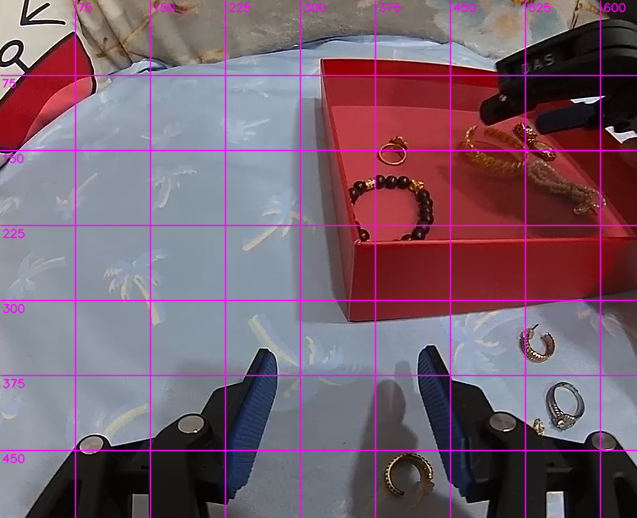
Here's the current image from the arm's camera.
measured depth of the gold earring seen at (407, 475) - 11 cm
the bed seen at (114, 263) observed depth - 18 cm
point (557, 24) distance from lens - 34 cm
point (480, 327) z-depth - 15 cm
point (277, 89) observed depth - 34 cm
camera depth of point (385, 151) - 26 cm
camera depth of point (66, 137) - 30 cm
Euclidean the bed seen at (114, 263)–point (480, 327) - 20 cm
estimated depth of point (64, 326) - 15 cm
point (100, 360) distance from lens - 14 cm
